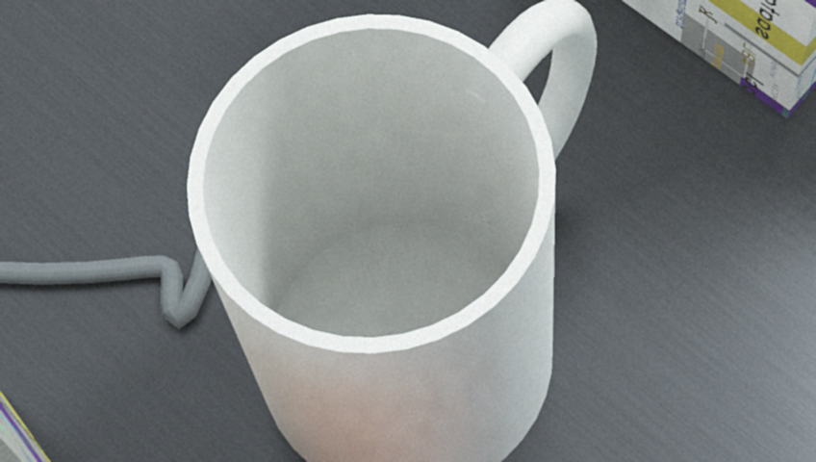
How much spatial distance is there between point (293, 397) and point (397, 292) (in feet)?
0.25

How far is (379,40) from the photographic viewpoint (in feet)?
1.34

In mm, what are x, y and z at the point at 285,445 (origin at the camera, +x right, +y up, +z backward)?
(-30, -52, -483)

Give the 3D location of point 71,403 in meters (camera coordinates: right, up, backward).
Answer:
(-0.084, -0.043, -0.490)

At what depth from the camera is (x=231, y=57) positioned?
1.720 feet

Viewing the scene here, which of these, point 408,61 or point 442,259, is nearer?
point 408,61

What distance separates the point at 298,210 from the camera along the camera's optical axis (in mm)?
467

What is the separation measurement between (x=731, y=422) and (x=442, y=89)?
119 millimetres

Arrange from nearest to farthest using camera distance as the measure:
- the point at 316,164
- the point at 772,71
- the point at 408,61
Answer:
the point at 408,61 → the point at 316,164 → the point at 772,71

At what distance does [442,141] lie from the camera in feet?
1.47

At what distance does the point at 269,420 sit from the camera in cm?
48.5

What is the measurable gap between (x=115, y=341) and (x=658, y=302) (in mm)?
136

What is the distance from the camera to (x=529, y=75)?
517 millimetres

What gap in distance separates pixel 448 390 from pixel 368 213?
0.09m

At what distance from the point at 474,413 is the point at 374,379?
45mm

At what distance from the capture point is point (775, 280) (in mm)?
491

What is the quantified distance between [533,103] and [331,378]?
0.07 meters

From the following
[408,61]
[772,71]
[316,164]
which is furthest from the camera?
[772,71]

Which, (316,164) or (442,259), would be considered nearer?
(316,164)

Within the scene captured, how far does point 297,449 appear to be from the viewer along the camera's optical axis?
1.568 feet

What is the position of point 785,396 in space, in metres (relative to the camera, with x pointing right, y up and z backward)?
(0.092, -0.040, -0.479)

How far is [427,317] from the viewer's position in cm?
48.9
